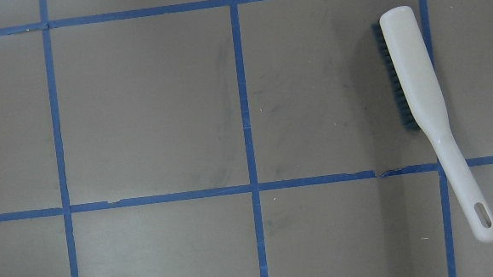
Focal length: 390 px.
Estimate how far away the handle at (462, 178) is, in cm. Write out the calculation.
Real size ≈ 11.8 cm
Edge pixels: (443, 137), (491, 240)
Apparent size = √((491 − 443)² + (240 − 137)²) = 114 px
Distance from the camera = focal length × real size / apparent size = 390 × 11.8 / 114 = 40.4 cm
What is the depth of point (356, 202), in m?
0.502
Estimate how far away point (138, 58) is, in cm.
50.2
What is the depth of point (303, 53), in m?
0.497
